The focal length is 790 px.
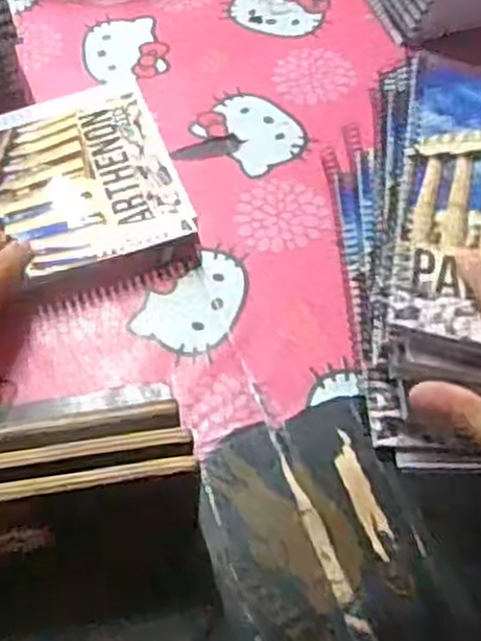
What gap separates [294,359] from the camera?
0.54 metres

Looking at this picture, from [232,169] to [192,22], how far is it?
0.547 feet

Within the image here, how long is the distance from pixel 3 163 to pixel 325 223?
24.3 cm

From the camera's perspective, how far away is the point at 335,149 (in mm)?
612

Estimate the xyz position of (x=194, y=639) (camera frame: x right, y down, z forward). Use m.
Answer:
(-0.028, 0.168, 0.476)

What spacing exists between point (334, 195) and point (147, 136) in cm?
14.5

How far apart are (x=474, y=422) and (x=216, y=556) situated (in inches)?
6.46

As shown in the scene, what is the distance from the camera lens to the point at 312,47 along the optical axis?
26.34 inches

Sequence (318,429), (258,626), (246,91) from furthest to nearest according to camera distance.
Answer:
(246,91) → (318,429) → (258,626)

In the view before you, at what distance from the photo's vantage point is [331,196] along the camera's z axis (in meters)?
0.59

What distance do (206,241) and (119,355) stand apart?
0.359 feet

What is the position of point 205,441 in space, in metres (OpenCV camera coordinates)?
(-0.024, 0.071, 0.516)

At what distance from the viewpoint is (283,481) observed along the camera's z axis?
0.51 metres

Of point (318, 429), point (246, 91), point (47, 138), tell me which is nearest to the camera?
point (318, 429)

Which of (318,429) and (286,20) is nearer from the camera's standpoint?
(318,429)

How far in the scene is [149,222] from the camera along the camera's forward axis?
55.7 cm

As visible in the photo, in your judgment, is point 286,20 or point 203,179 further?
point 286,20

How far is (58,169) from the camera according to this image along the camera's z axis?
0.57m

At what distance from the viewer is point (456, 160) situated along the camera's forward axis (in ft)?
1.65

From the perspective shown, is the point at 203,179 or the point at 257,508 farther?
the point at 203,179

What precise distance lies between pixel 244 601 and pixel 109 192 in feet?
0.90

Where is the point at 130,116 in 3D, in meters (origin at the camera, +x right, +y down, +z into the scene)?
(-0.084, -0.158, 0.597)

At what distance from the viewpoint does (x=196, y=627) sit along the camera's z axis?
0.48 meters
